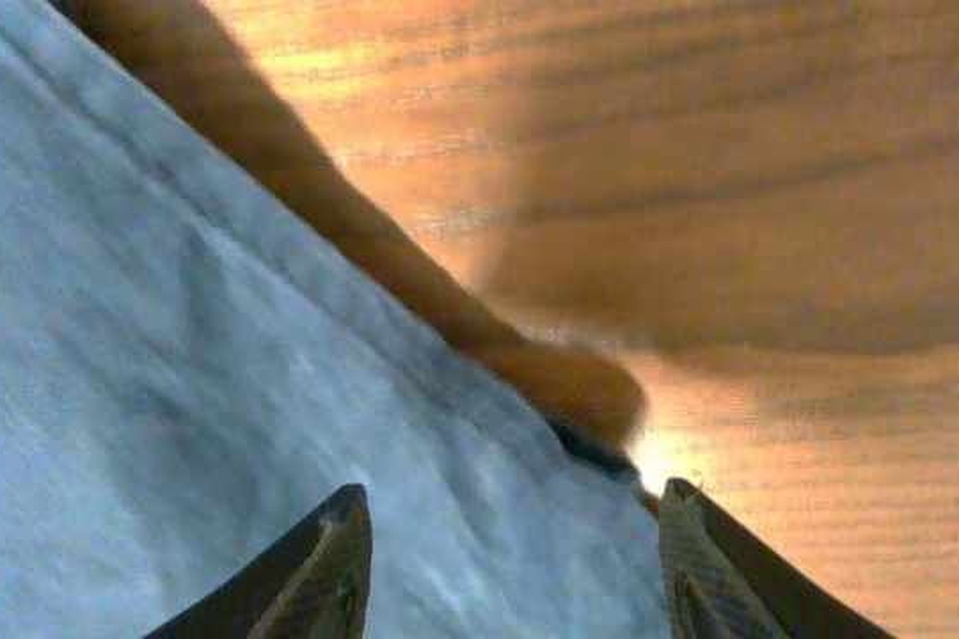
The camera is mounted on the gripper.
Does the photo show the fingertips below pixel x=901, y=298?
Yes
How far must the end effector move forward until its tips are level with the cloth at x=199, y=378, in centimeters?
4.8 centimeters
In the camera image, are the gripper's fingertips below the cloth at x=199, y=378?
Yes
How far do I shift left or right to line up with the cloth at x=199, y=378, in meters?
Left: 0.076 meters
